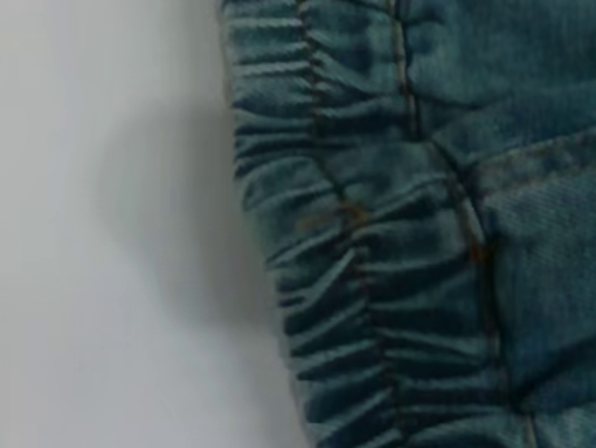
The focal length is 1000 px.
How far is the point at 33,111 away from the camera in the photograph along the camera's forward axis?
0.813ft

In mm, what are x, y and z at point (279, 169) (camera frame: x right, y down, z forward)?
(-4, -13, 236)

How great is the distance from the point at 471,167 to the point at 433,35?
3.8 cm

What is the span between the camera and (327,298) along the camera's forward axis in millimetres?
227

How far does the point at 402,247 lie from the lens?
228mm

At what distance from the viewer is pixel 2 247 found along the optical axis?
0.236m

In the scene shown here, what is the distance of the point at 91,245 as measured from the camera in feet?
0.777

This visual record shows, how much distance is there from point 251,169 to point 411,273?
1.77 inches

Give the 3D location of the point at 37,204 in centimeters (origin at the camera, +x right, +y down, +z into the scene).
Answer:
(-6.3, -0.5, 24.0)

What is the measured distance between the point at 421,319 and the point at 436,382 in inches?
0.55

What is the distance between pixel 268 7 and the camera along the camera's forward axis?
24.8 cm

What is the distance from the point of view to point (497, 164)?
0.234 meters

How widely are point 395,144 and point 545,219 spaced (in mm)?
38

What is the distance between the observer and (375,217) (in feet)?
0.754

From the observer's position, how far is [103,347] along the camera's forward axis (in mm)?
229

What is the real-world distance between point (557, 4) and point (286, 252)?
93mm

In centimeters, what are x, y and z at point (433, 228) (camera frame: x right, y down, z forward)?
(3.1, 0.1, 22.9)

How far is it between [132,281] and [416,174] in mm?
71
